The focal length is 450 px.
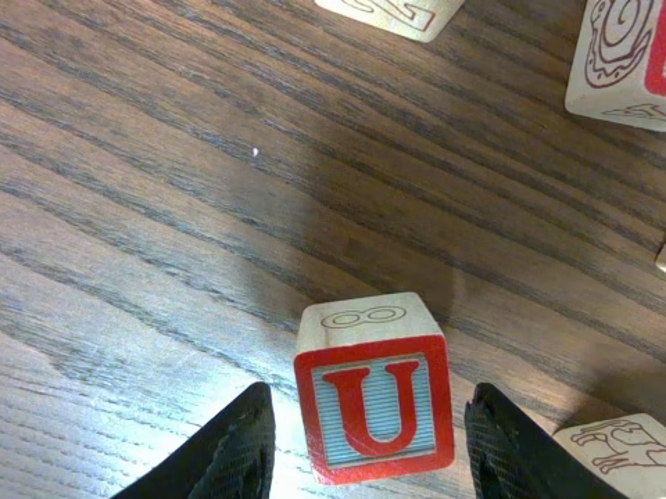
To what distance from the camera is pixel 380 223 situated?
11.3 centimetres

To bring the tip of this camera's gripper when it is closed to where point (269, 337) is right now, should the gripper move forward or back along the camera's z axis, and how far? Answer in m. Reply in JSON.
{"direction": "forward", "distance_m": 0.024}

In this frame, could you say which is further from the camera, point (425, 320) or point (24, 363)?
point (24, 363)

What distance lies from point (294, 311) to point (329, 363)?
3.2 cm

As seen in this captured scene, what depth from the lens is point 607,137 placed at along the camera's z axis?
109mm

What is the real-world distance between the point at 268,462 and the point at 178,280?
0.049 meters

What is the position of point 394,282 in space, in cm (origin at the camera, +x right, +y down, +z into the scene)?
(1.6, 0.8, 11.6)

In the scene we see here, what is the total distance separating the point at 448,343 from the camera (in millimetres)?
119

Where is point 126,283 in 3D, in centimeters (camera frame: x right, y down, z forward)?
(-5.1, 0.9, 11.6)

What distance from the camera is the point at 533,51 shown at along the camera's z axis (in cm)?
10.5

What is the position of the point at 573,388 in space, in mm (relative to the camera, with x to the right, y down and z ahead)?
(68, 39, 121)

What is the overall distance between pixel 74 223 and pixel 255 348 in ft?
0.176

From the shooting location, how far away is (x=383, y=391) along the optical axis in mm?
87

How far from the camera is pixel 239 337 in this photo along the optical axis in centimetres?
11.9

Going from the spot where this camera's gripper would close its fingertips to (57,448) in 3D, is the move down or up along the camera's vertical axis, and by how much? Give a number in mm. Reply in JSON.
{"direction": "down", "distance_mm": 19}

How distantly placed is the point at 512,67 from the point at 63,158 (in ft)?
0.360

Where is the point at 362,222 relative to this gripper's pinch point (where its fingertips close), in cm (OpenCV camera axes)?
(0.1, -4.1, 1.8)

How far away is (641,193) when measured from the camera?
11.1cm

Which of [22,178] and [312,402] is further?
[22,178]

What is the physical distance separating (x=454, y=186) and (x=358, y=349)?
0.050 m

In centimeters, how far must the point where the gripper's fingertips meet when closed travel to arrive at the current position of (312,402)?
1.3

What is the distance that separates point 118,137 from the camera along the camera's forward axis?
110 millimetres

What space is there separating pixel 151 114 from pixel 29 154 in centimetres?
3.0

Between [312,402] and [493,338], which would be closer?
[312,402]

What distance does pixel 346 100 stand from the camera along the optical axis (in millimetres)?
108
